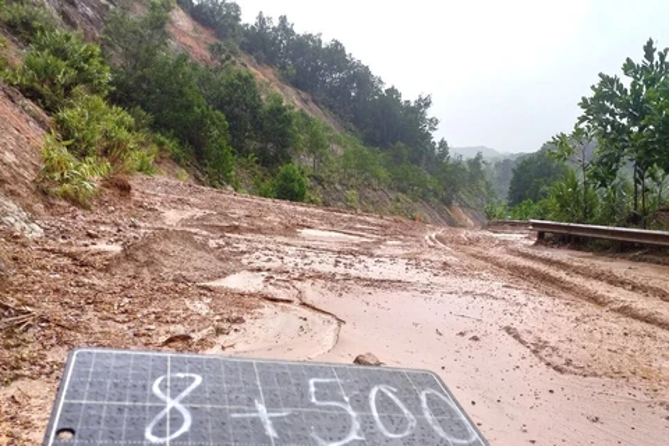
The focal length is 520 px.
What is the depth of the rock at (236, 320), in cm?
405.3
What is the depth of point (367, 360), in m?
3.43
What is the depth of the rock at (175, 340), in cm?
350.7
